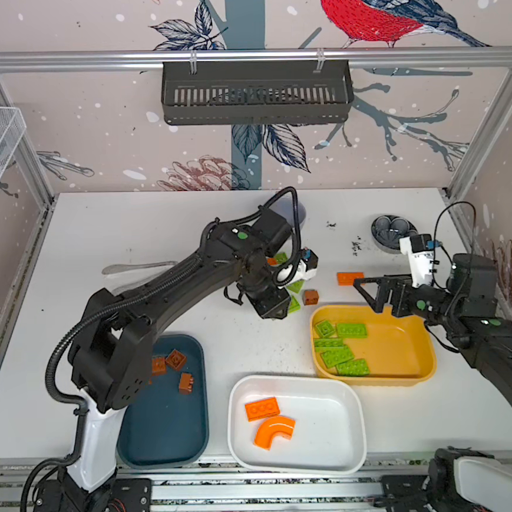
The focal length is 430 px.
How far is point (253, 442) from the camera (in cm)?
80.3
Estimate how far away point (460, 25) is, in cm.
93.5
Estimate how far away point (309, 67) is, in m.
0.96
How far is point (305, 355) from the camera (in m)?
0.93
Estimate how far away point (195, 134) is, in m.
1.15
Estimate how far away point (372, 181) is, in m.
1.28
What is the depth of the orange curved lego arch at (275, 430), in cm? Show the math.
Opposite edges: (254, 439), (296, 421)
Physical size ≈ 8.9 cm
Size in the image = √((296 − 254)² + (439 − 421)²) = 46 px
Distance from the camera = focal length × physical size ÷ size in the image = 430 × 8.9 ÷ 46 = 83.2 cm
